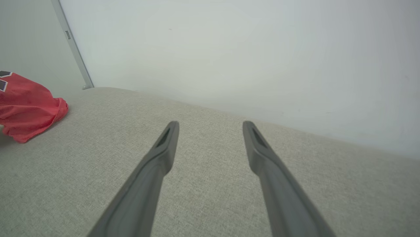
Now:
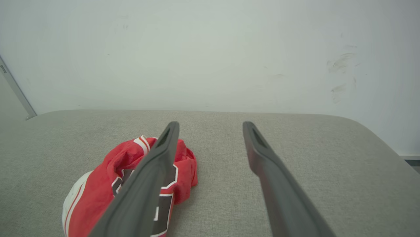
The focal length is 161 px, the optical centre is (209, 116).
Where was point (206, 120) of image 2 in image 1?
[299, 149]
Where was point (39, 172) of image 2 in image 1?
[52, 181]
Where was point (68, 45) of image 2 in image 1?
[128, 15]
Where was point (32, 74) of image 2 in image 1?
[93, 44]
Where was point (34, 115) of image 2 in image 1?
[91, 86]
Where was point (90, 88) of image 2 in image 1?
[144, 67]
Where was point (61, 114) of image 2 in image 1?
[109, 92]
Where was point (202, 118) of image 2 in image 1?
[292, 144]
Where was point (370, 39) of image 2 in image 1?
out of view
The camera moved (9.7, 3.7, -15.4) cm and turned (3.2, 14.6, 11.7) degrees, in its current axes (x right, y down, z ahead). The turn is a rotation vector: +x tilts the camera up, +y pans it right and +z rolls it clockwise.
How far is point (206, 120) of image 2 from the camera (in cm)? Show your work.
In image 1: (299, 149)
Lens distortion: small
With the camera's turn undone = (299, 149) rotated by (-3.2, -14.6, -11.7) degrees = (257, 141)
Shift in x = 257 - 206 = 51 px
Pixels from centre = 257 - 209 = 48 px
Depth = (focal length * move right - pixels from centre * move ahead) / shift = (161 * 9.7 - 48 * (-15.4)) / 51 = (1561.7 - (-739.2)) / 51 = 2300.9 / 51 = 45.1 cm
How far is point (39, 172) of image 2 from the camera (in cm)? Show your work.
In image 1: (52, 181)
Lens distortion: too large to triangulate
Estimated depth ~ 30.1 cm
